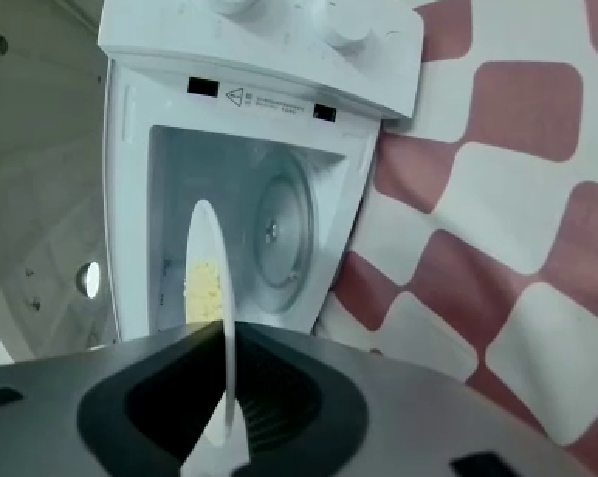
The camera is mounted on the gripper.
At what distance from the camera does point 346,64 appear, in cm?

Approximately 14.2 centimeters.

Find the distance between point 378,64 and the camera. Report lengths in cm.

15.3 centimeters, roughly.

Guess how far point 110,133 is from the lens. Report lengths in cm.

Estimated at 11.8 centimeters.

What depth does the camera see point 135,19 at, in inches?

The camera is 2.9 inches from point 135,19.

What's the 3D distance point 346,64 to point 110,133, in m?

Around 0.177 meters.

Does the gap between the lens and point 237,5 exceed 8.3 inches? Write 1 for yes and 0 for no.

0

